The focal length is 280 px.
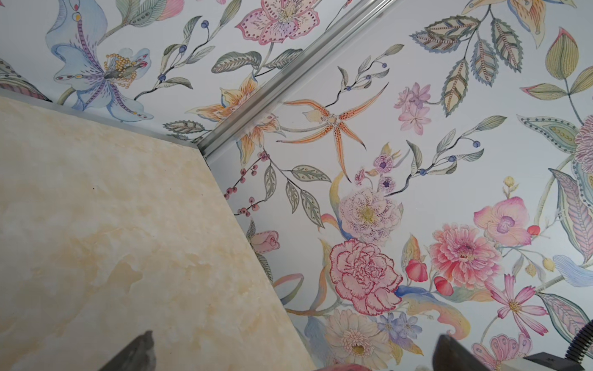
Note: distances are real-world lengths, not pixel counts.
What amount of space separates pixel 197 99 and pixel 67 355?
16.78 inches

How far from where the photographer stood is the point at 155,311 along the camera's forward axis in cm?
30.9

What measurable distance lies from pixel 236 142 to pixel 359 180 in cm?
30.2

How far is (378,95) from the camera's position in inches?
23.38

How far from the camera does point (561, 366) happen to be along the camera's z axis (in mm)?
203

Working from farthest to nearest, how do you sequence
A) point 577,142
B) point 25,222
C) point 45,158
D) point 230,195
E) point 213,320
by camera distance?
point 230,195
point 577,142
point 213,320
point 45,158
point 25,222

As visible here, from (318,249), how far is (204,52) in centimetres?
41.3

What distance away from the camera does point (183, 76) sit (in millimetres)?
475

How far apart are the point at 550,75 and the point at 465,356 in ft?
2.067

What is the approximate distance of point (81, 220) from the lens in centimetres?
29.5

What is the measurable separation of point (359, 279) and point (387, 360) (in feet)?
0.515

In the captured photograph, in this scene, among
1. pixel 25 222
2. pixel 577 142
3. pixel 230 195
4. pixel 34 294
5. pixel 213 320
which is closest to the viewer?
pixel 34 294

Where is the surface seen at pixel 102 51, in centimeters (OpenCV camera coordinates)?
(-24.3, -15.8, 36.1)

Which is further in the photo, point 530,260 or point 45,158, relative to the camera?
point 530,260

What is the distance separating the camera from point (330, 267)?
0.607 m

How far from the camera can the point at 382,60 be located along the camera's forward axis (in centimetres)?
59.5

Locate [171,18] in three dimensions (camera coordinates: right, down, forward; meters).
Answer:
(-0.164, -0.205, 0.378)

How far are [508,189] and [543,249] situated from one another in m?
0.114

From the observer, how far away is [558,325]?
19.30 inches

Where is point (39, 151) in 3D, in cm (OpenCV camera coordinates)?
(-26.9, -3.3, 29.8)

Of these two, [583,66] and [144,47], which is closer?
[144,47]

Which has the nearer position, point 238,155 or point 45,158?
point 45,158

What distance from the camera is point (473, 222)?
0.534 metres
